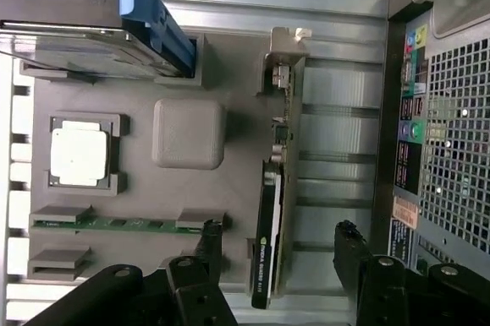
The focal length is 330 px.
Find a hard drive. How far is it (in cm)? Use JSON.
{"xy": [78, 46], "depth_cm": 15.0}
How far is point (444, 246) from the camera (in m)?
0.202
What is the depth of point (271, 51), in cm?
15.6
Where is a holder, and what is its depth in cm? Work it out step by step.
Pixel: (189, 135)
Endpoints: (152, 132), (224, 135)
Size in pixels = sqrt((224 - 152)^2 + (135 - 132)^2) = 72 px
Physical size ≈ 2.9 cm
Distance from the camera = focal length * physical size / size in pixels = 330 * 2.9 / 72 = 13.3 cm
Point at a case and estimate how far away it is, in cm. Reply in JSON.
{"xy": [476, 135], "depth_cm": 18.1}
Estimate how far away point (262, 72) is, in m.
0.236
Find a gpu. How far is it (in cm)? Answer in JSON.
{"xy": [279, 170], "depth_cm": 20.8}
